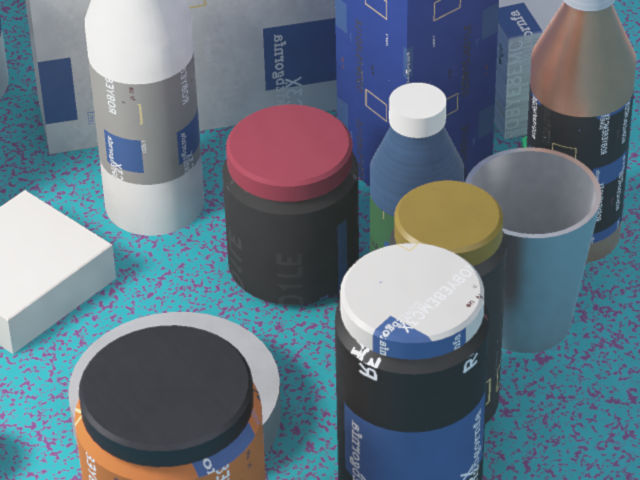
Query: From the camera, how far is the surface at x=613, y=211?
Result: Around 1.32 m.
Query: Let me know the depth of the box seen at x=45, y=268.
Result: The depth is 1.30 m.
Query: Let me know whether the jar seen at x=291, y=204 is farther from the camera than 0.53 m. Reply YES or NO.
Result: YES
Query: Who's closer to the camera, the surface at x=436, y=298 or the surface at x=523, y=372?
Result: It's the surface at x=436, y=298.
